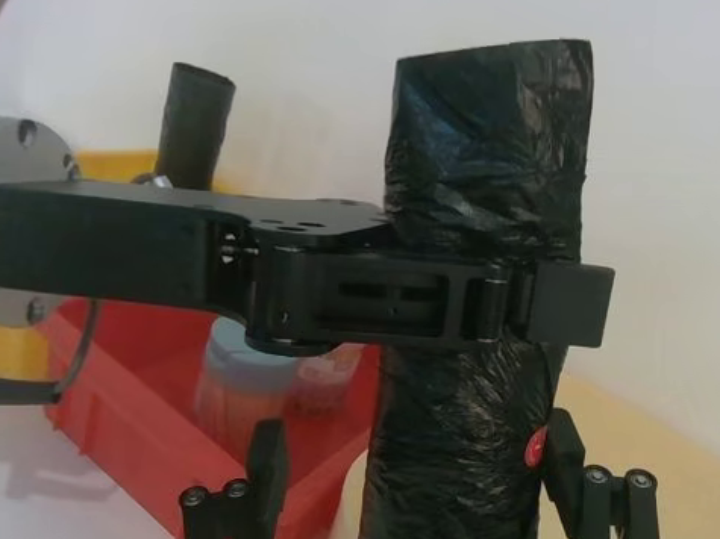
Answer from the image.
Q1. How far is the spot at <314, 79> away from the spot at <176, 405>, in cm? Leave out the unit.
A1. 27.9

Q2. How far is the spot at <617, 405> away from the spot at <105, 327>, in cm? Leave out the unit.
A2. 32.6

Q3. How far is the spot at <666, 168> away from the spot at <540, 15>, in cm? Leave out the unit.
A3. 12.8

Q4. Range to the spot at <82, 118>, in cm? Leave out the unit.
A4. 66.5

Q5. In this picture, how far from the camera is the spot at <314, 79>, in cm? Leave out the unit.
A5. 49.3

